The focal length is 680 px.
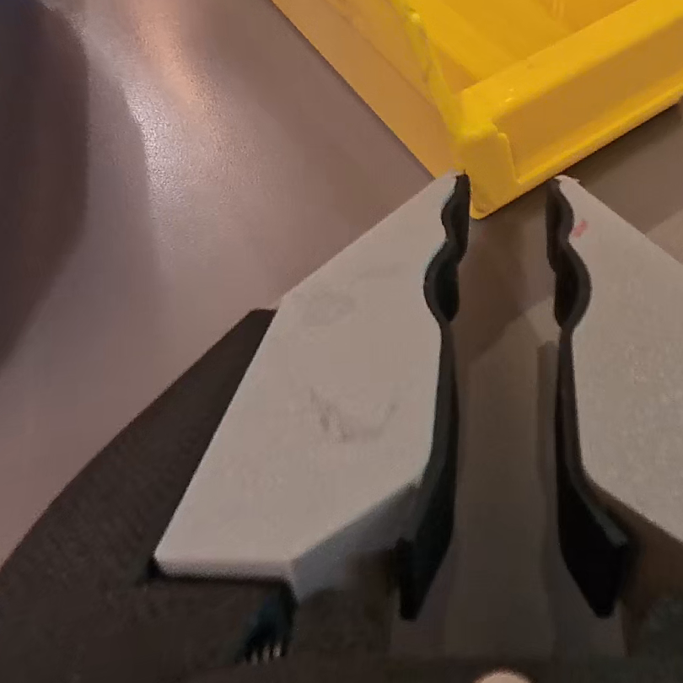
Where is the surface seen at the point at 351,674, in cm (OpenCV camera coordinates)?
(0.2, 2.5, 5.8)

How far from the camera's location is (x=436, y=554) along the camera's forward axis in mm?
147

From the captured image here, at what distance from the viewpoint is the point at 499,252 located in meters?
0.18

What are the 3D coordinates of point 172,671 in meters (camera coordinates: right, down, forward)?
(-0.012, 0.026, 0.065)

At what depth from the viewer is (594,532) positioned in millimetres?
70

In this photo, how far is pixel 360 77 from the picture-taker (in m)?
0.21

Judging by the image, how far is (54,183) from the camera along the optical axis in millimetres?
254

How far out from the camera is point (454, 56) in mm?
228

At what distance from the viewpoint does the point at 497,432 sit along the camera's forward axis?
0.16 metres

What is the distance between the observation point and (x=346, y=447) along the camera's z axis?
8.0 cm

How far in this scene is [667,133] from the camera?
7.35 inches

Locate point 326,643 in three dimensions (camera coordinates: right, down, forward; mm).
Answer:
(0, 25, 63)
